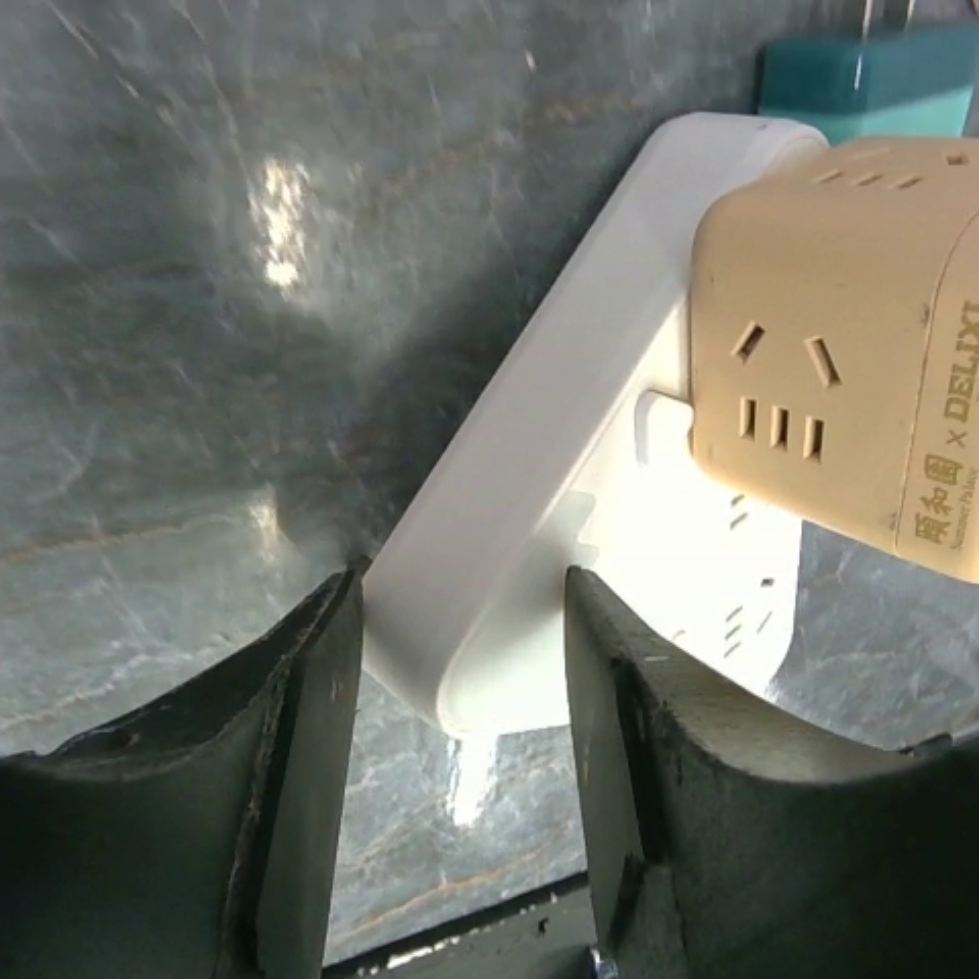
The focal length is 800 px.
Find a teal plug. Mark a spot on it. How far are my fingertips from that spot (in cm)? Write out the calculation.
Where the fingertips would meet: at (461, 592), depth ≈ 14.9 cm
Teal plug: at (896, 80), depth ≈ 15.8 cm
Forward = object depth - fingertip depth = 15.8 - 14.9 = 0.9 cm
Right of the fingertips ≈ 8.7 cm
Down from the fingertips ≈ -10.1 cm
Total distance = √(forward² + right² + down²) = √(0.9² + 8.7² + (-10.1)²) = 13.4 cm
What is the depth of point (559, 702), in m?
0.164
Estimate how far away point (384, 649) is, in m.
0.145
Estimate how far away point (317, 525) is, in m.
0.173
